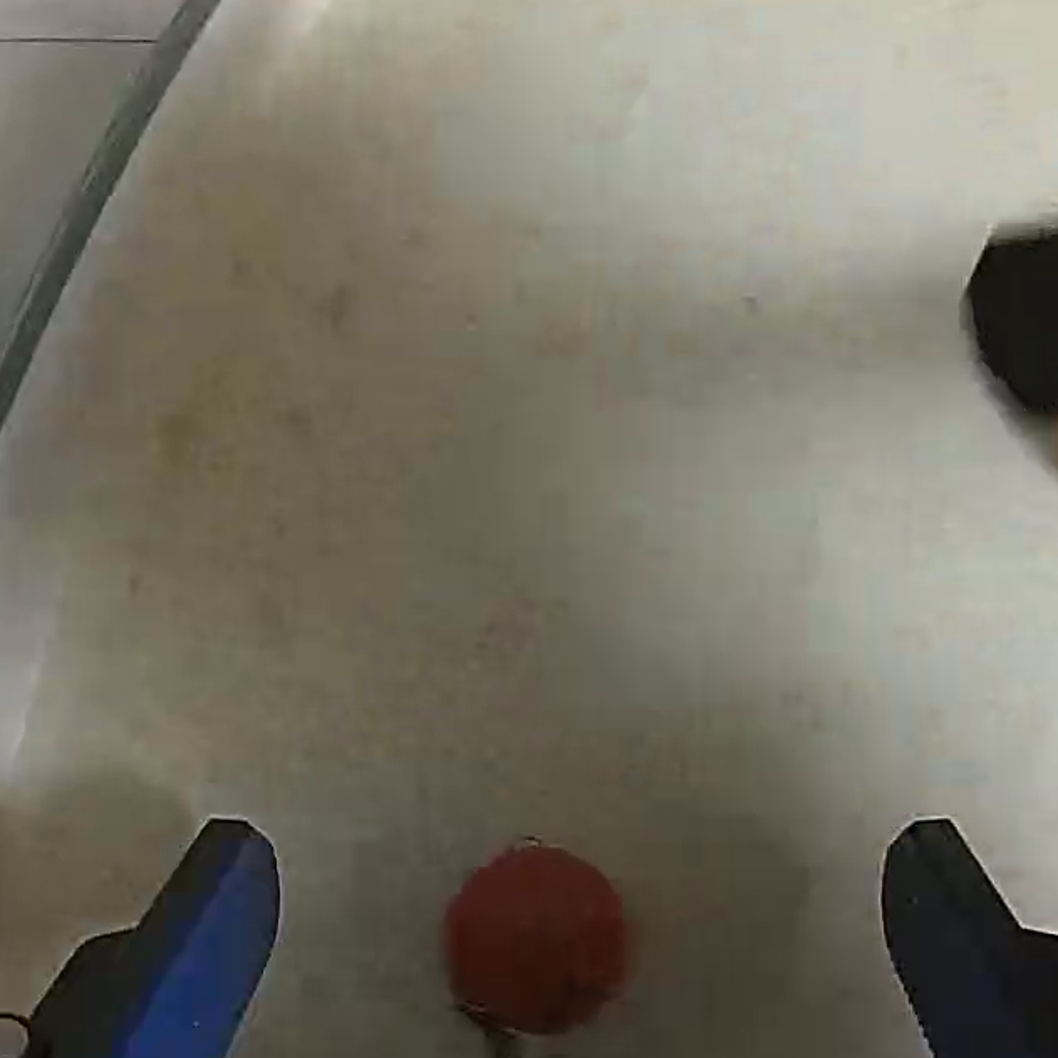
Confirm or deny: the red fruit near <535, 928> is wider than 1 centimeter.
yes
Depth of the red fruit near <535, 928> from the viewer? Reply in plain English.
11.5 centimeters from the camera.
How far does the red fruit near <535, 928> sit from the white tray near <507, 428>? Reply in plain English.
Looks like 7.3 centimeters.
